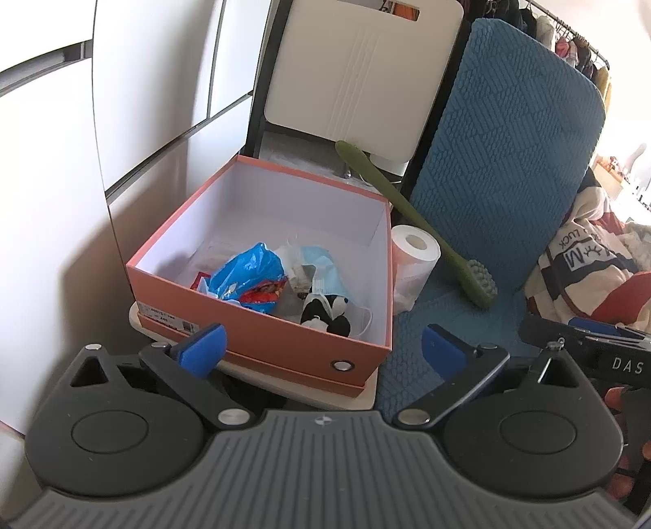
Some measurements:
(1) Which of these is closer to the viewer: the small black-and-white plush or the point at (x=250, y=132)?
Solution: small black-and-white plush
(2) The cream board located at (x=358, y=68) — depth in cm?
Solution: 46
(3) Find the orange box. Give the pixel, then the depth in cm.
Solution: (x=260, y=325), 31 cm
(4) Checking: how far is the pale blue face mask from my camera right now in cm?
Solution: 45
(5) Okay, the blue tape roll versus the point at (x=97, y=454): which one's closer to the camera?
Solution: Not in frame.
